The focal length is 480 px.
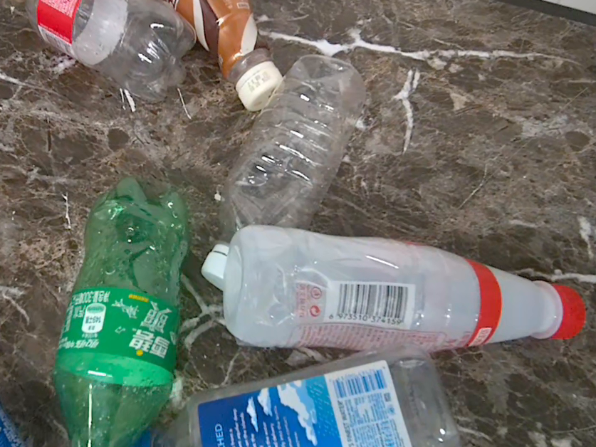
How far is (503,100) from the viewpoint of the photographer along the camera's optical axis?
1.293 feet

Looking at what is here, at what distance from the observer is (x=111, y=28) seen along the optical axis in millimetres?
300

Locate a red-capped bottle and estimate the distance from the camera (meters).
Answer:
(377,290), 0.252 meters

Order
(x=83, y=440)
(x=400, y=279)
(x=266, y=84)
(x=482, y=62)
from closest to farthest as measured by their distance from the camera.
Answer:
(x=83, y=440) < (x=400, y=279) < (x=266, y=84) < (x=482, y=62)

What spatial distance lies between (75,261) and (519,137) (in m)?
0.324

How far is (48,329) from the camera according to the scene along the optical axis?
0.887 feet

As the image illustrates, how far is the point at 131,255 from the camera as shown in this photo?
0.787ft

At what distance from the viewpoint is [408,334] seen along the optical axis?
0.259 meters

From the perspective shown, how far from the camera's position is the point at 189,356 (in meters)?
0.281

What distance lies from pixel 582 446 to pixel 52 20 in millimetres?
408

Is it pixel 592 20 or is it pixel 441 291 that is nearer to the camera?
pixel 441 291

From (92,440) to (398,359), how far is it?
144 mm

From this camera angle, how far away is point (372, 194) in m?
0.346

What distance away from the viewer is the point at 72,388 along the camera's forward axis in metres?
0.211

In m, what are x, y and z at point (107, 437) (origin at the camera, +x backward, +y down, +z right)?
(-0.207, 0.093, -0.088)

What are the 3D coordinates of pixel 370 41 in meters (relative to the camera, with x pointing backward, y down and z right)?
(-0.398, -0.135, 0.053)

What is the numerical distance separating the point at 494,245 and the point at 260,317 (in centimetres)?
18.5

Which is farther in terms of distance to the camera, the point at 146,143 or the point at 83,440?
the point at 146,143
